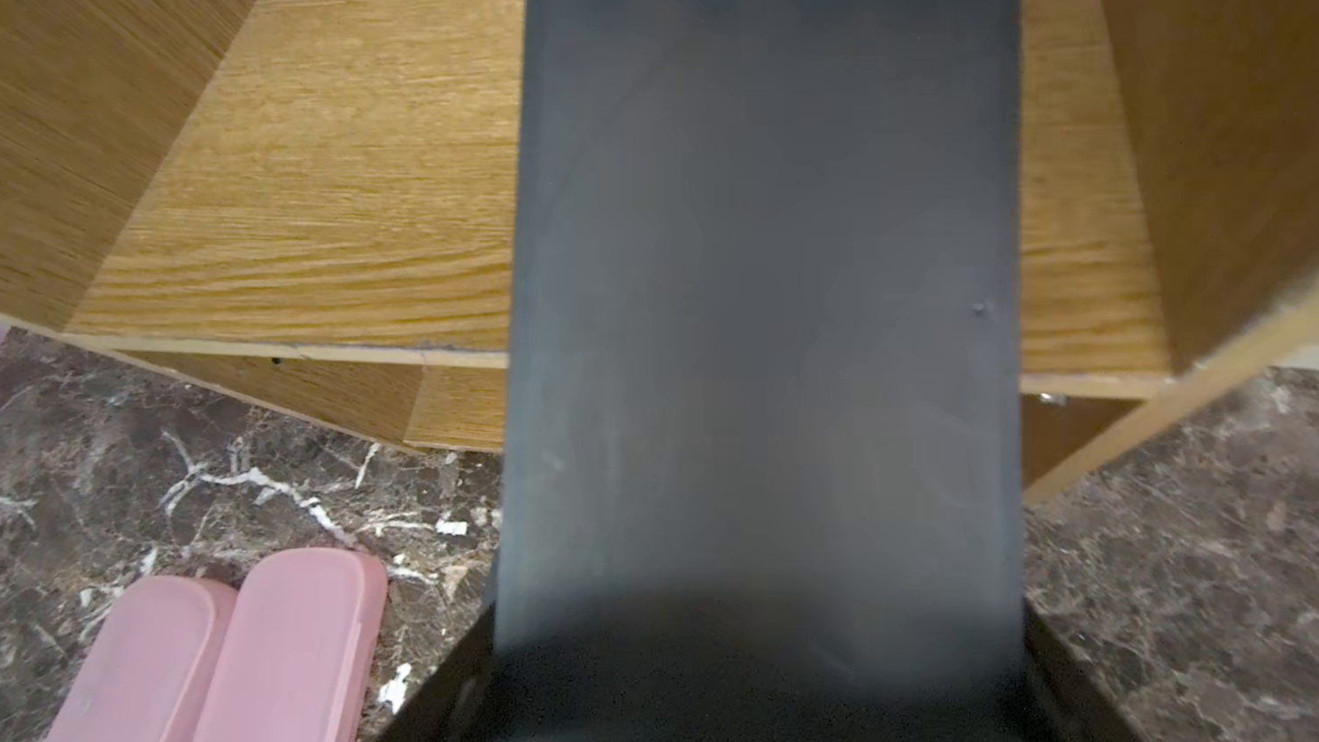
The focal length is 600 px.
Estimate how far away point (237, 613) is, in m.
0.30
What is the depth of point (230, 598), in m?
0.31
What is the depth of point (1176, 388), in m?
0.12
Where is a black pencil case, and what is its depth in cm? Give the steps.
Location: (764, 170)
Edge pixels: (513, 286), (1018, 286)
Size in pixels = 1018 - 513 = 505 px
True size ≈ 6.7 cm
Distance from the camera = focal length × true size / size in pixels = 600 × 6.7 / 505 = 8.0 cm
